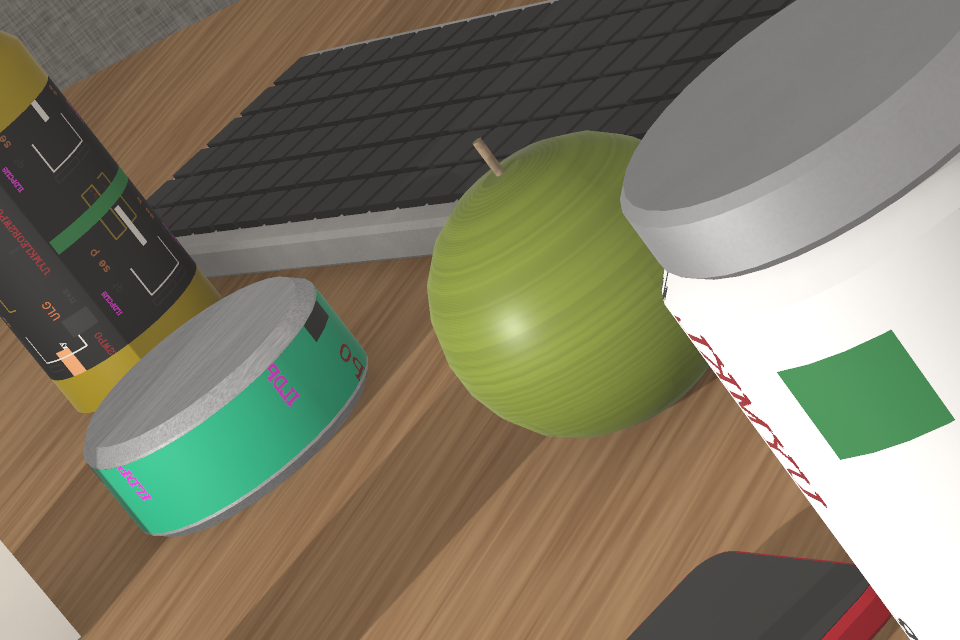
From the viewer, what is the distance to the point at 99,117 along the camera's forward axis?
1.518 m

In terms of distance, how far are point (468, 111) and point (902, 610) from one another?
1.710ft

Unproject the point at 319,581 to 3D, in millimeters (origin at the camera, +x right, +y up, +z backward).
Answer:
(-42, -69, -869)

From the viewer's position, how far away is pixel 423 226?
1.024m

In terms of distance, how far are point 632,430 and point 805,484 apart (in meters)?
0.249

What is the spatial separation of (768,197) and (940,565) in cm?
7.4

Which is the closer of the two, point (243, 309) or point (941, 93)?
point (941, 93)

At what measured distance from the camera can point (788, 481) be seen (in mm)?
741

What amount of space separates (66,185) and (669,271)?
1.853ft

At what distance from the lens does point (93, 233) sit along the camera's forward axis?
3.621 feet

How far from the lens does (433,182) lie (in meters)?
1.039

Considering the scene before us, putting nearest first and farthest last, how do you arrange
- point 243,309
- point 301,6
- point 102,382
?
point 243,309 → point 102,382 → point 301,6

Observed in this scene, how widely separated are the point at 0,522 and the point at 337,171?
0.163 metres

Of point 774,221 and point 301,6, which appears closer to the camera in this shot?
point 774,221

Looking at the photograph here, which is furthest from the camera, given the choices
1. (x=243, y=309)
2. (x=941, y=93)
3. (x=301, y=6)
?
(x=301, y=6)

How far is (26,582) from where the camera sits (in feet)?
3.080

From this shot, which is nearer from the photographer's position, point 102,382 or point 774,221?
point 774,221

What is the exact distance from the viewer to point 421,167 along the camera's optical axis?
1.063m

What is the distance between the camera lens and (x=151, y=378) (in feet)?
3.234

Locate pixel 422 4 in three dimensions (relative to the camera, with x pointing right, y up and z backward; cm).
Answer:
(-2.3, 12.5, -131.3)

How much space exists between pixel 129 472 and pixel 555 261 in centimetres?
21.6

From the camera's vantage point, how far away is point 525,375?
0.789 meters

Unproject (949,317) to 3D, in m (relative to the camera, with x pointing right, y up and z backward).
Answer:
(0.076, 0.000, -0.533)
